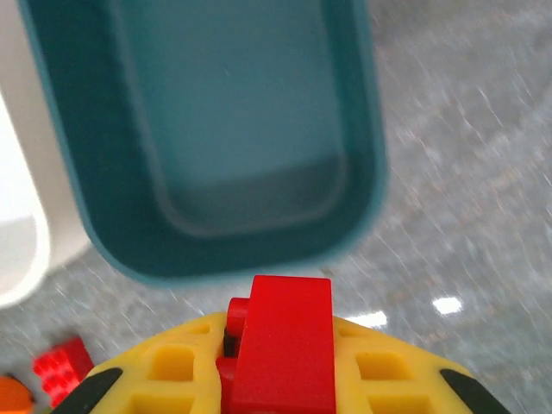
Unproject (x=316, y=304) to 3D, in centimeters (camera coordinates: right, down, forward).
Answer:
(0.8, 2.2, 7.4)

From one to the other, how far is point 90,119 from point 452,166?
0.736 feet

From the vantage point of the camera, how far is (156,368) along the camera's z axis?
0.063 m

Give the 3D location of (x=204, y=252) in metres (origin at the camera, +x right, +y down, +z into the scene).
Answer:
(-0.049, 0.031, 0.220)

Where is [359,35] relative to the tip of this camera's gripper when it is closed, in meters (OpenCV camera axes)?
(0.035, -0.110, 0.055)

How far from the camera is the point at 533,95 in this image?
7.90 inches

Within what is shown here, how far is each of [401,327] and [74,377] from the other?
0.253 m

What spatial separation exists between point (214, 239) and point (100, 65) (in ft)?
0.444

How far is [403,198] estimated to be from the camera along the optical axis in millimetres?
221

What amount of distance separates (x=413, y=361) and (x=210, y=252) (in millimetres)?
169

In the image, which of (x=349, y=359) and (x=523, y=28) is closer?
(x=349, y=359)

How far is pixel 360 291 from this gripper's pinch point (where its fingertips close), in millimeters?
156

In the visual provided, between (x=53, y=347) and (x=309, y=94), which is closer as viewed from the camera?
(x=309, y=94)

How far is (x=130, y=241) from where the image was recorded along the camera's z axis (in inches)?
7.99

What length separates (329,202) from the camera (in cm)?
22.3

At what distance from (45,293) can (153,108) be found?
0.593ft

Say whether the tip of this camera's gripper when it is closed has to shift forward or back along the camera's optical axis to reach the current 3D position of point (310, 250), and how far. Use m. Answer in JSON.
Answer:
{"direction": "forward", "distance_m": 0.087}

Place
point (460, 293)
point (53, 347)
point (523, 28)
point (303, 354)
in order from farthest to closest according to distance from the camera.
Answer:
point (53, 347)
point (460, 293)
point (523, 28)
point (303, 354)

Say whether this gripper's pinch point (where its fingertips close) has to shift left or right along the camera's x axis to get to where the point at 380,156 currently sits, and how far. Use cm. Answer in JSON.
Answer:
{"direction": "right", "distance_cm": 4.6}

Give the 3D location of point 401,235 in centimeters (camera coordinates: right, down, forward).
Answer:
(8.2, 2.1, 22.6)

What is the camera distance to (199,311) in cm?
25.7

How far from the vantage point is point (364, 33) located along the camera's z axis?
0.148 m

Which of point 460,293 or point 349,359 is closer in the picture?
point 349,359

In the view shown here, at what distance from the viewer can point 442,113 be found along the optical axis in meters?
0.210

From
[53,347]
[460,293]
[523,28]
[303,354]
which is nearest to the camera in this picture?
[303,354]

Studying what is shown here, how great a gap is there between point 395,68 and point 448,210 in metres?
0.097

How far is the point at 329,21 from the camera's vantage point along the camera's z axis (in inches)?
7.88
